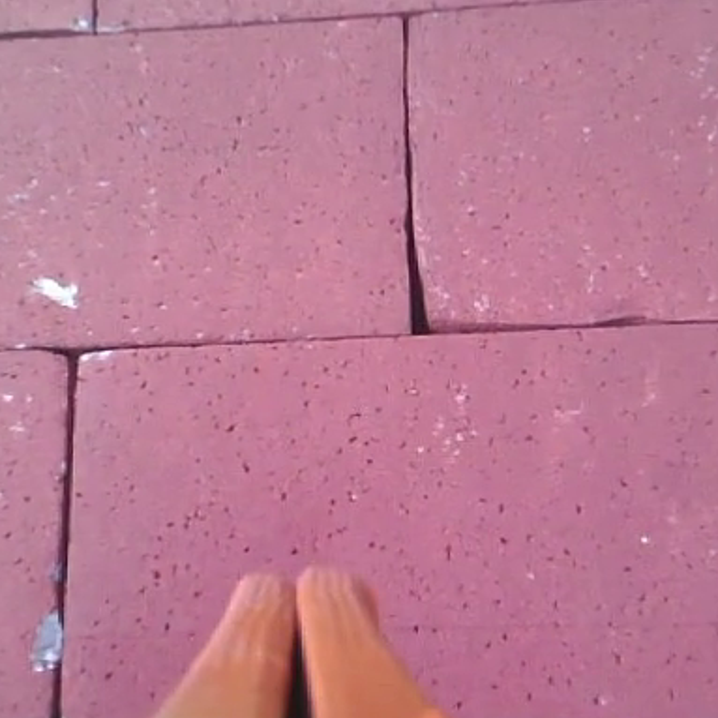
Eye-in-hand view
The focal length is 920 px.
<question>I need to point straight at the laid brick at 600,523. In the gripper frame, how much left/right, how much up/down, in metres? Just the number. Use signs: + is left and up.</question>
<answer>(-0.091, -0.061)</answer>
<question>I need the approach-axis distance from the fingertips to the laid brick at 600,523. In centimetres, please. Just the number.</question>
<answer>14.4</answer>
